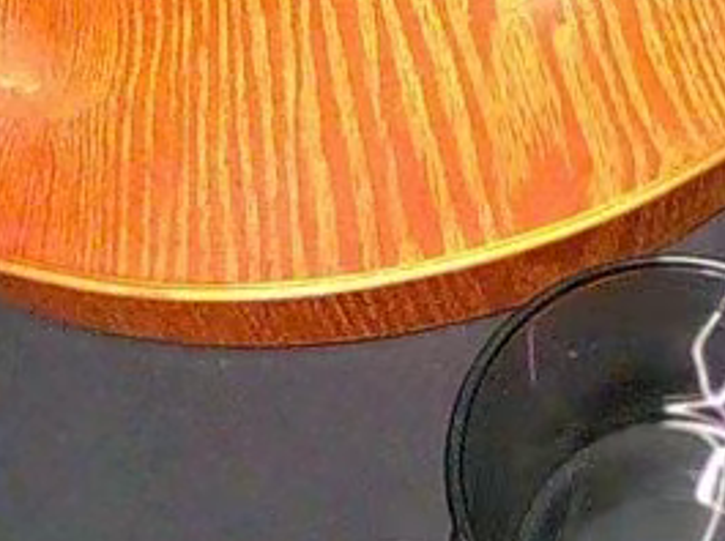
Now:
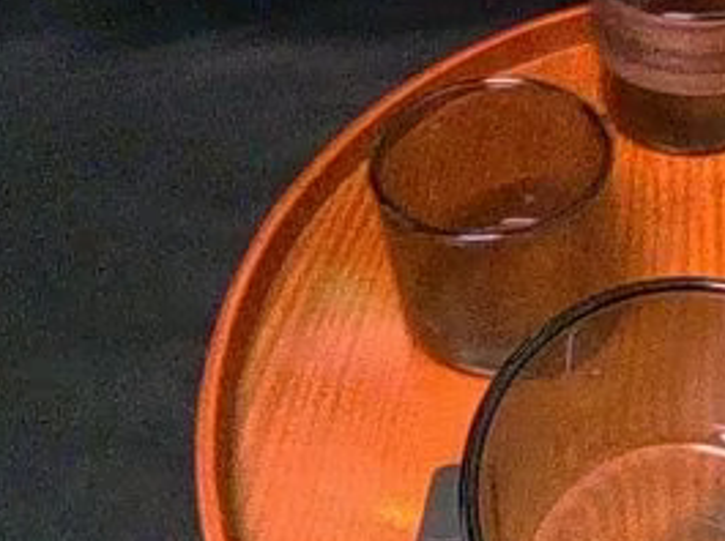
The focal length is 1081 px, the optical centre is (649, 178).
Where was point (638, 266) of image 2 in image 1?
out of view
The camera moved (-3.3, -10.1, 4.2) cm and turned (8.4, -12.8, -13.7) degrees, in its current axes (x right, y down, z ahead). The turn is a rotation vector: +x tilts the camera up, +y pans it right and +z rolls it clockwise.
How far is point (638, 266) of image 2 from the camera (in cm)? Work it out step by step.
Match in image 1: out of view, so can't triangulate
Depth ~ 33.8 cm
